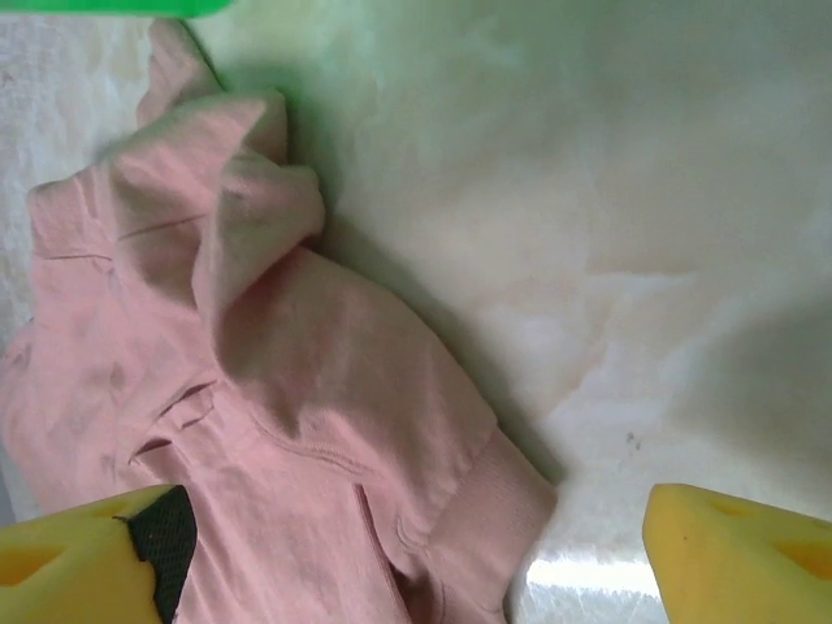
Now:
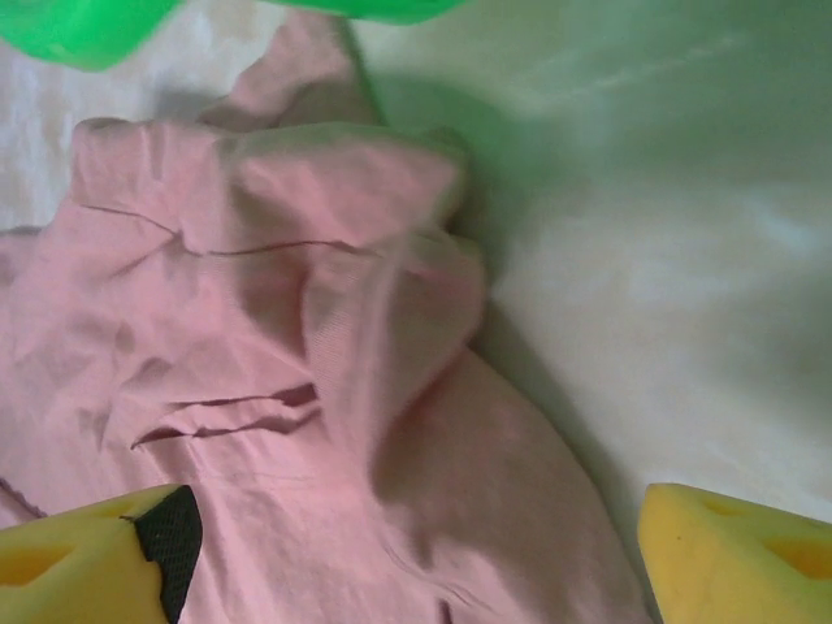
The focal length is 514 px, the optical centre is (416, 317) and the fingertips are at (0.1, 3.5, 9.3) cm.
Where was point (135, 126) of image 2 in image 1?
[70, 179]
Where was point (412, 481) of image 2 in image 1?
[262, 359]
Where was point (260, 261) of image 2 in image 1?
[152, 237]
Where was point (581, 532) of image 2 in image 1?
[425, 375]
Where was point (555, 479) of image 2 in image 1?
[398, 337]
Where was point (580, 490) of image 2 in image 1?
[422, 342]
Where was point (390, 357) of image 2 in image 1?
[221, 259]
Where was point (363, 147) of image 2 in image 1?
[198, 113]
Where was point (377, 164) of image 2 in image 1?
[212, 124]
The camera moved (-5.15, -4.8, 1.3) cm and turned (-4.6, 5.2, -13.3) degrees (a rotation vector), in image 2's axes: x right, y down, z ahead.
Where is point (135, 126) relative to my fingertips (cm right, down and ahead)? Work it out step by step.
Match in image 1: (70, 179)
Lens distortion: small
Without the rotation = (70, 179) rotated by (4.6, -5.2, 13.3) degrees = (36, 33)
Shift in x = 36 - 135 = -99 px
Pixels from centre = 36 - 416 = -380 px
Depth = (focal length * move right - pixels from centre * move ahead) / shift = (514 * (-5.15) - (-380) * 1.3) / (-99) = (-2647.1 - (-494)) / (-99) = -2153.1 / (-99) = 21.7 cm
Right of the camera ≈ -12.0 cm
Down from the camera ≈ -8.2 cm
Offset = (right, down, depth) - fingertips = (-12.0, -8.2, 21.7) - (0.1, 3.5, 9.3) = (-12.1, -11.7, 12.4) cm
Between the fingers? no
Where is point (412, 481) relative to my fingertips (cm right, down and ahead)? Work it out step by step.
Match in image 1: (262, 359)
Lens distortion: small
Without the rotation = (262, 359) rotated by (4.6, -5.2, 13.3) degrees = (209, 275)
Shift in y = 275 - 481 = -206 px
Pixels from centre = 275 - 317 = -42 px
Depth = (focal length * move down - pixels from centre * move ahead) / shift = (514 * (-4.8) - (-42) * 1.3) / (-206) = (-2467.2 - (-54.6)) / (-206) = -2412.6 / (-206) = 11.7 cm
Right of the camera = (x - centre x) * depth / focal length = (412 - 416) * 11.7 / 514 = -0.1 cm
Down from the camera = (y - centre y) * depth / focal length = (481 - 317) * 11.7 / 514 = 3.7 cm
Offset = (right, down, depth) - fingertips = (-0.1, 3.7, 11.7) - (0.1, 3.5, 9.3) = (-0.2, 0.2, 2.4) cm
Between the fingers? no
